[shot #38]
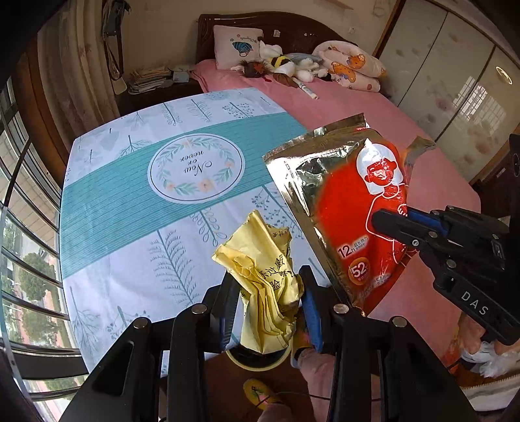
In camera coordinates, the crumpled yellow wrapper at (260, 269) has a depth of 9.9 centimeters.
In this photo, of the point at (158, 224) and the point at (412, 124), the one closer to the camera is the point at (158, 224).
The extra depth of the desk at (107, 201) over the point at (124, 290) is 6.4 centimeters.
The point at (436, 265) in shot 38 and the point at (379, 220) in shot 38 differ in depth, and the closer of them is the point at (436, 265) in shot 38.
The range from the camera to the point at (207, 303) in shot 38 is 8.4 centimeters.
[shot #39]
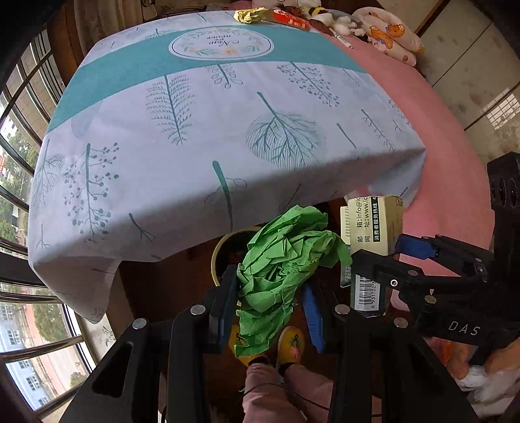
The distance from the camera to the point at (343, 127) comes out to 23.9 centimeters.
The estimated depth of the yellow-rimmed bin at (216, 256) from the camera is 56.5 centimeters.
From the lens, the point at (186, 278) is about 75.7 centimeters away.
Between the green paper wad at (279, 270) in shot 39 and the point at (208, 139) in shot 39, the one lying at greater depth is the point at (208, 139) in shot 39.
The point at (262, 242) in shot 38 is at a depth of 10.1 centimeters.
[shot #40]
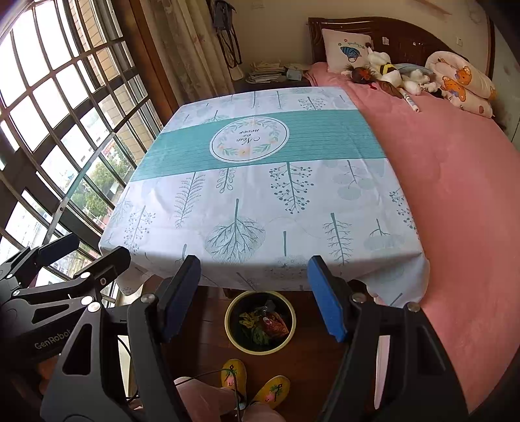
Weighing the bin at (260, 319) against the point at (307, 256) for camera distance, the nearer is the point at (307, 256).
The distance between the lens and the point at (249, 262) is 29.9 centimeters.
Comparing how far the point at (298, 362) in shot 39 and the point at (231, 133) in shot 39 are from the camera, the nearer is the point at (231, 133) in shot 39.
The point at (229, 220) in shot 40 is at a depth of 35.5 centimeters.
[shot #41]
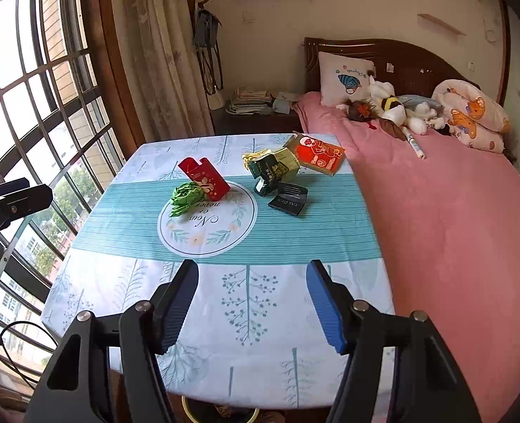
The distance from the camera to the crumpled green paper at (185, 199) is 42.1 centimeters.
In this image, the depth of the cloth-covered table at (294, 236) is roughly 38.2 centimeters.
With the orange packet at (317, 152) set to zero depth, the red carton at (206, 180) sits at -11.0 centimeters.
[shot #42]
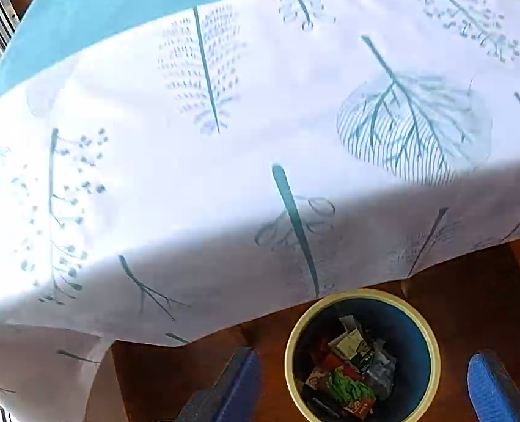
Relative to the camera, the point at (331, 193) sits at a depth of 18.7 centimeters.
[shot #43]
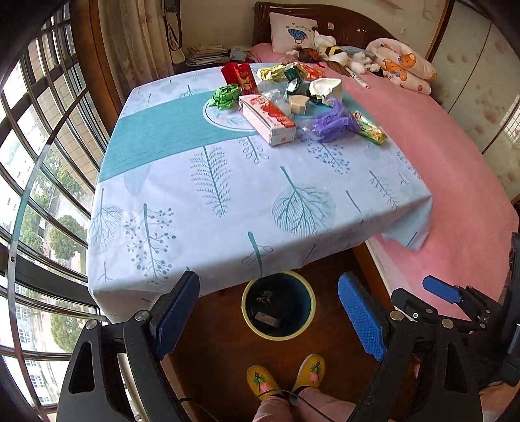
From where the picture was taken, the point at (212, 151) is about 32.9 centimeters away.
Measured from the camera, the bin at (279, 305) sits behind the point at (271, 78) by 37.2 centimeters.
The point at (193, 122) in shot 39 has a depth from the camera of 19.0 centimeters.
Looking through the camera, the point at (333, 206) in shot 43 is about 29.5 centimeters away.
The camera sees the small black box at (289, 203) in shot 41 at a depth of 42.5 centimeters.
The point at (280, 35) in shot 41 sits 114.0 centimeters from the camera.
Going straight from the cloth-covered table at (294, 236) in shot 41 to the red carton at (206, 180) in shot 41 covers 20.2 centimeters.
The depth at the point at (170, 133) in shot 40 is 62.5 centimeters.
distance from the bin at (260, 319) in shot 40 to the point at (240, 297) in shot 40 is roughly 15.5 centimeters
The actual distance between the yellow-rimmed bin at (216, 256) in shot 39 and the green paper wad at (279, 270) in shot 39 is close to 49.3 centimeters.
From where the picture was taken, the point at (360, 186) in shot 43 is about 32.1 centimeters away.
